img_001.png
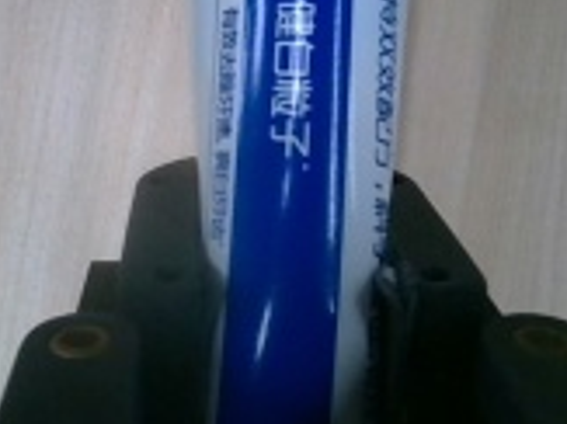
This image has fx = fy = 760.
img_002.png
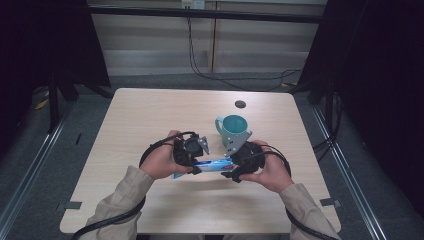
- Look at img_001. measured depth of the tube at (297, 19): 8 cm
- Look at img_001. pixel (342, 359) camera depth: 8 cm
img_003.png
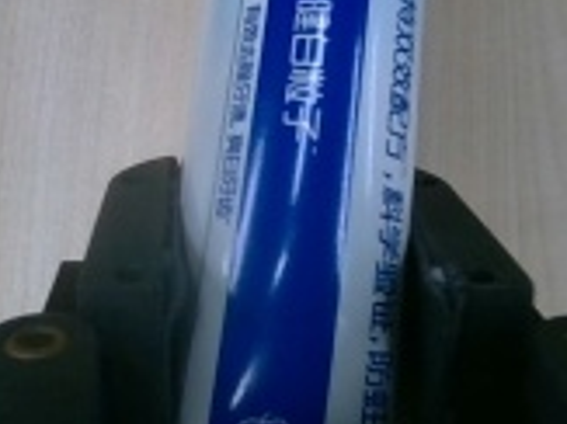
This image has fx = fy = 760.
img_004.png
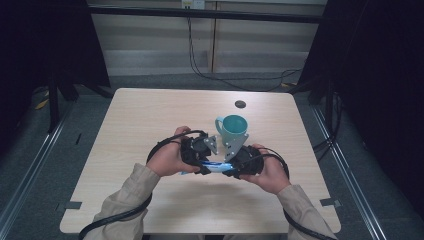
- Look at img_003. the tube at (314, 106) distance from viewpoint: 8 cm
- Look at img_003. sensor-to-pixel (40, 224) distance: 19 cm
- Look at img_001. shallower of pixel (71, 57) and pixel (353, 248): Pixel (353, 248)
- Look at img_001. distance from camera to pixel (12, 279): 18 cm
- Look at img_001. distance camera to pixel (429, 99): 19 cm
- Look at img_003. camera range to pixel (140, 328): 7 cm
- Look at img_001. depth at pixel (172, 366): 8 cm
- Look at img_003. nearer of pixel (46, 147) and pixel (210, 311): Pixel (210, 311)
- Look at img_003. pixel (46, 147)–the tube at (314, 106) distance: 13 cm
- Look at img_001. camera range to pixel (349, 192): 8 cm
